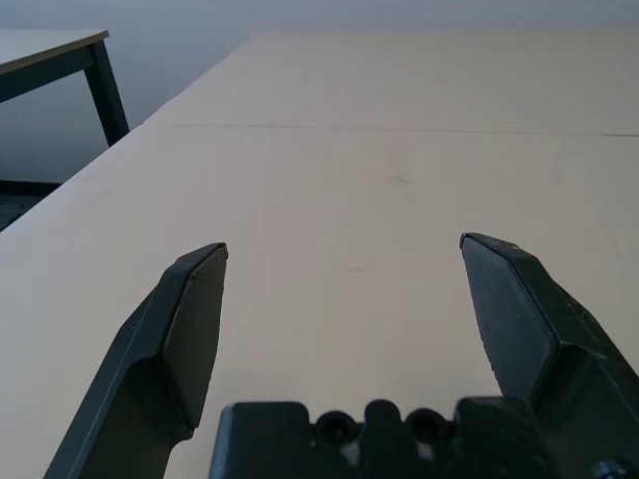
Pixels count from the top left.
What's the distance to the spot at (x=148, y=468) from the camera position? Round it.
Answer:
3 in
What's the distance to the spot at (x=591, y=435) from the camera position? Round it.
Answer:
3 in
What's the distance to the spot at (x=87, y=371) from the camera position? Round it.
Answer:
7 in
What's the distance to the spot at (x=571, y=404) from the camera position? Round it.
Answer:
3 in
What's the distance to the spot at (x=206, y=267) from the camera position? Round it.
Answer:
4 in
What's the distance to the spot at (x=611, y=439) from the camera position? Round it.
Answer:
3 in
In this photo, does the spot at (x=144, y=450) lie less than 1.5 in from the point the shot was taken from?
Answer:
no
I want to know how far the spot at (x=571, y=404) is from the spot at (x=148, y=468). Round it.
Answer:
3 in
